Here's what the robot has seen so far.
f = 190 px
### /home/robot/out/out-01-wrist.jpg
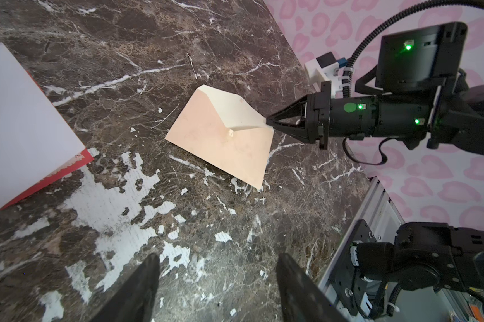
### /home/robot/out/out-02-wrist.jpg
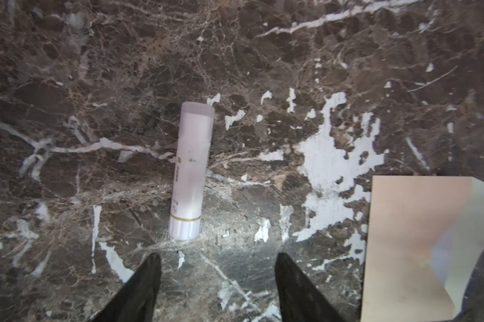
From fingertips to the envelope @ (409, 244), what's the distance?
Something like 253mm.

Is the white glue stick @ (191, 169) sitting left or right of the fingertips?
Easy: left.

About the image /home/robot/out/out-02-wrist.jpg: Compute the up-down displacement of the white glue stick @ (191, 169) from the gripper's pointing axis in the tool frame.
About 18mm up.

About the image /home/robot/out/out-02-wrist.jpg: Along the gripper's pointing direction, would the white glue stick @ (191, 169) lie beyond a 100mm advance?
nope

